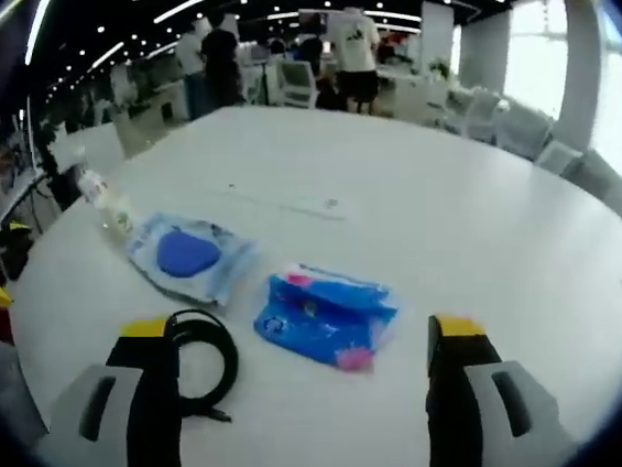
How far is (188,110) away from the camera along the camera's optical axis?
288.0cm

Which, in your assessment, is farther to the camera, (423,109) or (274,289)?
(423,109)

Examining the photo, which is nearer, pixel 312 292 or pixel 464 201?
pixel 312 292

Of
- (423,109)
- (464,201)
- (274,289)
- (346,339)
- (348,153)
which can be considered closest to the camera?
(346,339)

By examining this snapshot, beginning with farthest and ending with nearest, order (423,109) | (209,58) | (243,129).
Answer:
(423,109) > (209,58) > (243,129)

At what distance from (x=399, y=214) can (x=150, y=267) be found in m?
0.396

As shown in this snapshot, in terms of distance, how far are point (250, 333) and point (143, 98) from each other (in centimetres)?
548.6

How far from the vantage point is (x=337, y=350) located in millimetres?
206

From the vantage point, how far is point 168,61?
3005mm

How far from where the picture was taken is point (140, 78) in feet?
9.969

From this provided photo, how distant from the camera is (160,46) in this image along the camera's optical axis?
278.4 centimetres

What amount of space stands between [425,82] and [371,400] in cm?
301.3

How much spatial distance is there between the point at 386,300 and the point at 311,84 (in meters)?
2.329

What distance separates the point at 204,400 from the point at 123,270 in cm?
24.4

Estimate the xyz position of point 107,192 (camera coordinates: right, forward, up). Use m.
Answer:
(-0.380, 0.307, 0.070)

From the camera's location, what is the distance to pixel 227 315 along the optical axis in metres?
0.242

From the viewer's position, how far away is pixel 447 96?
2147 mm

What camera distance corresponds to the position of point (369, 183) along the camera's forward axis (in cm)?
43.3

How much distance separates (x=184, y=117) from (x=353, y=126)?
406.2 centimetres

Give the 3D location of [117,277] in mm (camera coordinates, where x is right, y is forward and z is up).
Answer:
(-297, 265, -74)

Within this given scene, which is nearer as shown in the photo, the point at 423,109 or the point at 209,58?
the point at 209,58

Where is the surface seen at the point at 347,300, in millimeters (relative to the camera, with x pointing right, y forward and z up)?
(36, 223, -66)

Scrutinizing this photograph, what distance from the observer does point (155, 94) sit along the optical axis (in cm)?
334.2
